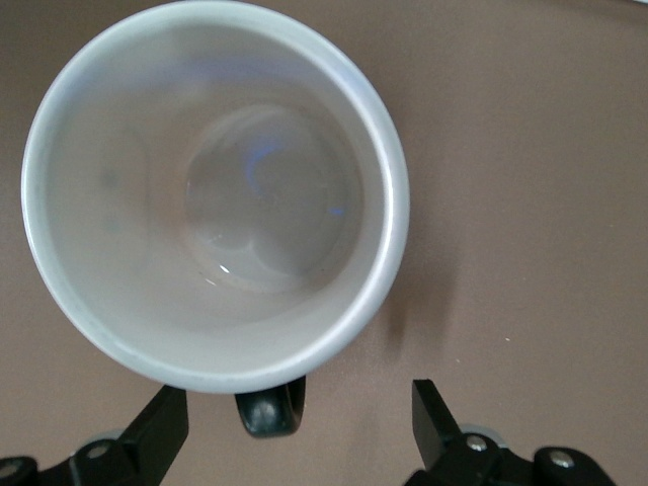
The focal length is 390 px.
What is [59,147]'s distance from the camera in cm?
10.0

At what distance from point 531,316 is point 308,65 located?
155 millimetres

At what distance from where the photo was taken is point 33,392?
0.635ft

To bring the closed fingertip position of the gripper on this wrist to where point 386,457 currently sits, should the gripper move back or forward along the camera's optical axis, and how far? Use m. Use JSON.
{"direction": "forward", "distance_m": 0.031}

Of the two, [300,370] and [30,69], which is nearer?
[300,370]

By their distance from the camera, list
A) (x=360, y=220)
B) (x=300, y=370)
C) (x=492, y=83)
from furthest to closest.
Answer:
1. (x=492, y=83)
2. (x=360, y=220)
3. (x=300, y=370)

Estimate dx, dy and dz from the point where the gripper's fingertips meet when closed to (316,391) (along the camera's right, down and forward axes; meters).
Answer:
(0.006, 0.012, 0.027)

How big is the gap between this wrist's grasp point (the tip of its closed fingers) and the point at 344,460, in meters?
0.061

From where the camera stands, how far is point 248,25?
9.4cm

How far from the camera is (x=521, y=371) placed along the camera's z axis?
0.616ft

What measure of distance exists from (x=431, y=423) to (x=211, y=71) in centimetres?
13.0

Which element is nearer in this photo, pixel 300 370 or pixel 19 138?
pixel 300 370

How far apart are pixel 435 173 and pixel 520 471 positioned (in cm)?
11.8

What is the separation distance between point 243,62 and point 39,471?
127mm

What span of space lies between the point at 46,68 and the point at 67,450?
0.607ft

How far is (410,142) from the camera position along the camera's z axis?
0.574 ft

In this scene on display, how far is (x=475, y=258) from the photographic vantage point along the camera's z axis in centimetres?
18.1

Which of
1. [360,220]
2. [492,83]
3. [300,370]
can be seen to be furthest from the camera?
[492,83]

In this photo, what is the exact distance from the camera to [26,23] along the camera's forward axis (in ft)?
0.561

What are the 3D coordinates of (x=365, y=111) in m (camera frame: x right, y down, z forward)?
(0.009, -0.032, 0.093)

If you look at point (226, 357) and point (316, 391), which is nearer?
point (226, 357)

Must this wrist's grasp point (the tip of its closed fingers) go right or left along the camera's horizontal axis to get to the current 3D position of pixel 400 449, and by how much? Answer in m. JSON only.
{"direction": "right", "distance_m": 0.048}

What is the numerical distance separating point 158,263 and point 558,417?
0.649 feet

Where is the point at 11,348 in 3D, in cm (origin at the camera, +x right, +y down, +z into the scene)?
(-15.5, 5.1, 19.1)

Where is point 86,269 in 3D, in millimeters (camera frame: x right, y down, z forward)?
(-66, 7, 107)

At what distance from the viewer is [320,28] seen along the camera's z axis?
0.555ft

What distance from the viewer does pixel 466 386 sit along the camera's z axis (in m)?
0.189
